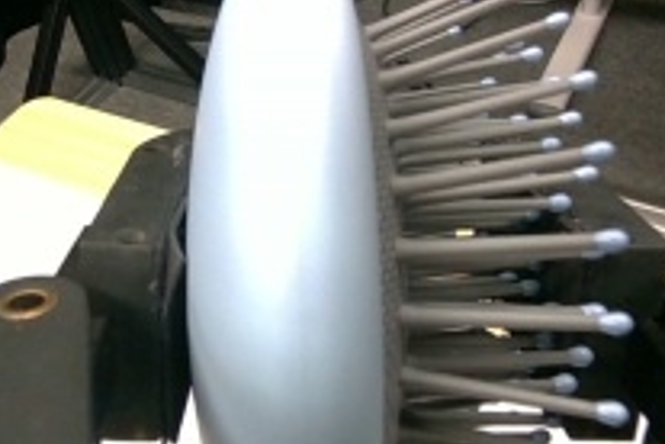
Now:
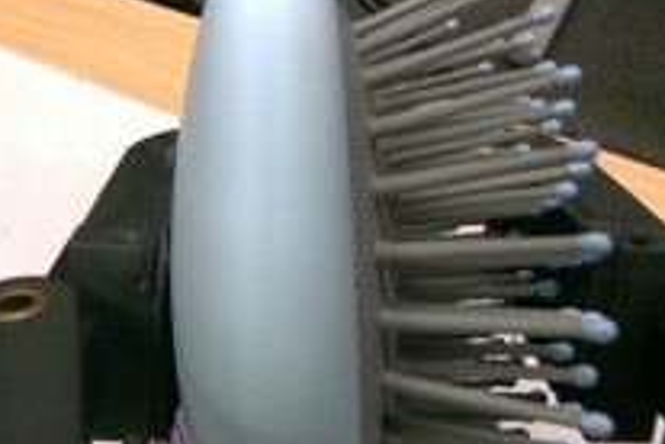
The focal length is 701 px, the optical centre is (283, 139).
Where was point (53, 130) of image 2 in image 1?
hidden
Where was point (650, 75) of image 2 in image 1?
out of view
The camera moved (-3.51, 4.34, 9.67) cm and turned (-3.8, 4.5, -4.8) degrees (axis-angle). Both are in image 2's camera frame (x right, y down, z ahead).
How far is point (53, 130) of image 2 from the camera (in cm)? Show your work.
Same point in image 1: hidden, so can't triangulate
Depth ≈ 36.8 cm
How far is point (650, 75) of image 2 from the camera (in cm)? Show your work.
Same point in image 1: out of view, so can't triangulate
Depth ≈ 133.5 cm
